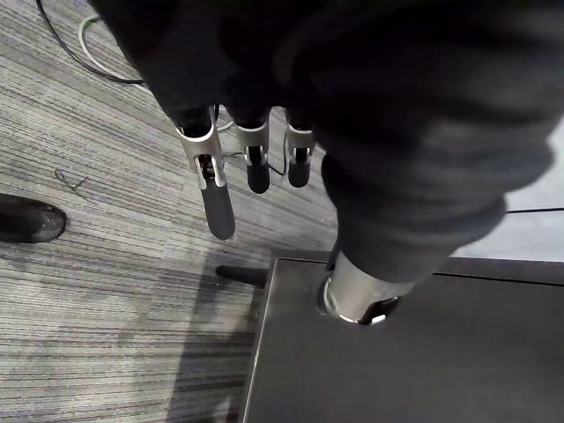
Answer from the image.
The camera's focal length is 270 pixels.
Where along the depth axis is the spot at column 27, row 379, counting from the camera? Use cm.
38.8 centimetres
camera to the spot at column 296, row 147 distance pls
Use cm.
15.1 centimetres
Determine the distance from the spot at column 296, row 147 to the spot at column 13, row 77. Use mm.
559 millimetres
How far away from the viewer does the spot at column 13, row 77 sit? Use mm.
419 millimetres
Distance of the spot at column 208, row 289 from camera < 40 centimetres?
no
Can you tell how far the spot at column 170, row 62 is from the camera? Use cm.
6.1 centimetres
